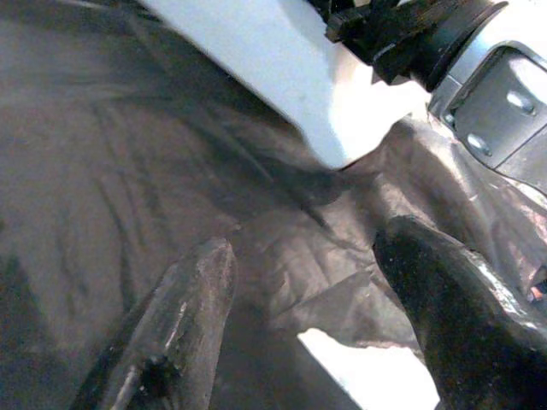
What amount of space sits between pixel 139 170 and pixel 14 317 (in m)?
0.088

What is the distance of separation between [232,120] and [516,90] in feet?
0.510

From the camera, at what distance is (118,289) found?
0.147 meters

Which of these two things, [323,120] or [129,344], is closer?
[129,344]

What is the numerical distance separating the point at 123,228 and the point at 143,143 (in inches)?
2.18

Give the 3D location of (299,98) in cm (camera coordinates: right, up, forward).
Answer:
(1.2, 5.6, 18.6)

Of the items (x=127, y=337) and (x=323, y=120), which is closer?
(x=127, y=337)

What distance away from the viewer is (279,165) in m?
0.218

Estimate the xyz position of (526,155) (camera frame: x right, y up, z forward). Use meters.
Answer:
(0.092, 0.018, 0.127)

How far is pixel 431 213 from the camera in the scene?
0.778 feet

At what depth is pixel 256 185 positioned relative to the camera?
0.207m

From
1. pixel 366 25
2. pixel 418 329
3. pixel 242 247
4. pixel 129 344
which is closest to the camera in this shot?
pixel 129 344

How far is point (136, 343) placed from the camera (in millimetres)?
60

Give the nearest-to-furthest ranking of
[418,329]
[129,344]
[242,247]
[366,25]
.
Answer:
[129,344] → [418,329] → [366,25] → [242,247]

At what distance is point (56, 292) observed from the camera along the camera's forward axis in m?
0.138

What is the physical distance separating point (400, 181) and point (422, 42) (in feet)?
0.402

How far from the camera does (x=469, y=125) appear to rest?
0.138 metres

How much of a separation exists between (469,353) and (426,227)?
3.1 cm

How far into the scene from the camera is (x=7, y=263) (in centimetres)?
14.0

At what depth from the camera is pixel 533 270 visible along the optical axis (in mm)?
238

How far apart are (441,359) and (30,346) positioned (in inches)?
5.37

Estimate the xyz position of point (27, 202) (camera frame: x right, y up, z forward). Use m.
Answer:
(-0.115, 0.001, 0.158)
